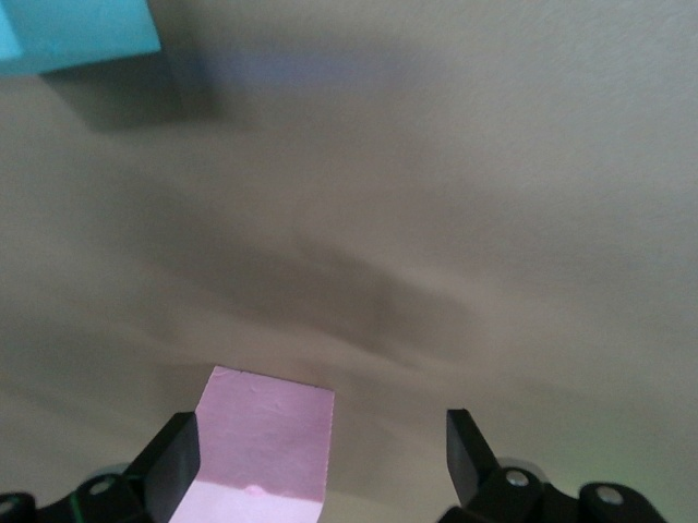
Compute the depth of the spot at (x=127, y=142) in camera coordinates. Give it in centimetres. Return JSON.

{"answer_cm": 17.0}

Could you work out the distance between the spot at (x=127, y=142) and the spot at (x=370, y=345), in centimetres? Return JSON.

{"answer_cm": 13.5}

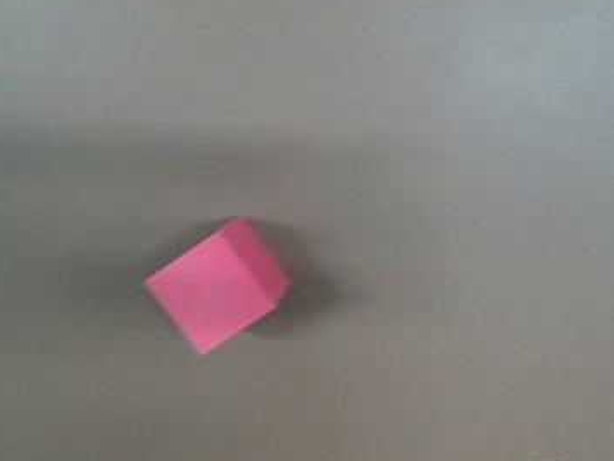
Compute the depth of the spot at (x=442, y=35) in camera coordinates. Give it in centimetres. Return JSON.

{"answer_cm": 42.7}

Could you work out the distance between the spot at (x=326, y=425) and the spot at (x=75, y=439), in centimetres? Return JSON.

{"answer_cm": 19.4}

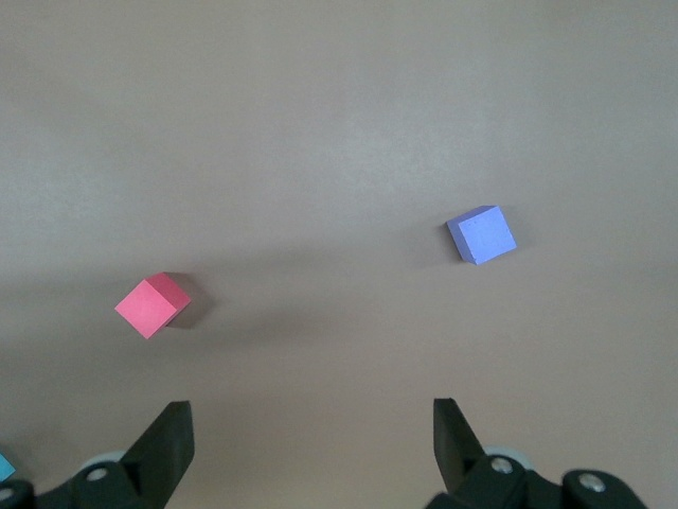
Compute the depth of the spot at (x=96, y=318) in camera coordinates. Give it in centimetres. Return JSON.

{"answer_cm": 60.2}

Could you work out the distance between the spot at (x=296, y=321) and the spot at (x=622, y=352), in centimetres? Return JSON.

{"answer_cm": 49.7}

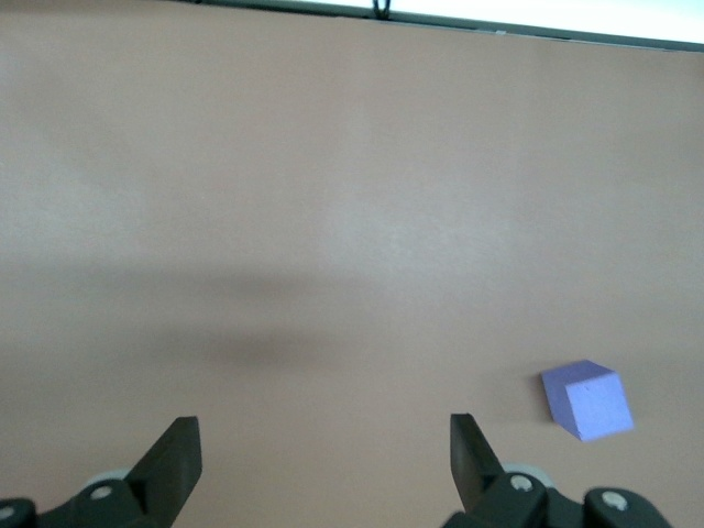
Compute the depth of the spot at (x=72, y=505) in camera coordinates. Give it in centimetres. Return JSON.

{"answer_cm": 9.9}

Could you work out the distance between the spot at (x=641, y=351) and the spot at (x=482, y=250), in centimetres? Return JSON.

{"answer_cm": 22.6}

